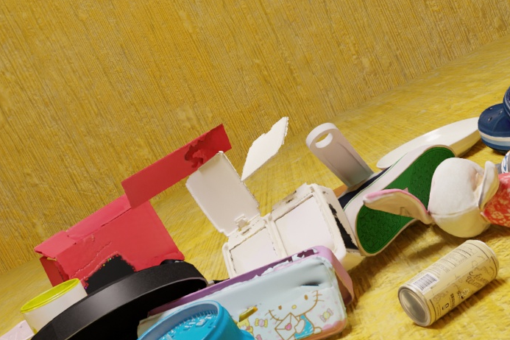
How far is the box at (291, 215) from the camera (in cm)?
71.4
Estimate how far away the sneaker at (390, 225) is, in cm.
78.6
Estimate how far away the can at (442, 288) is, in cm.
54.7
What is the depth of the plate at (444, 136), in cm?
107.8
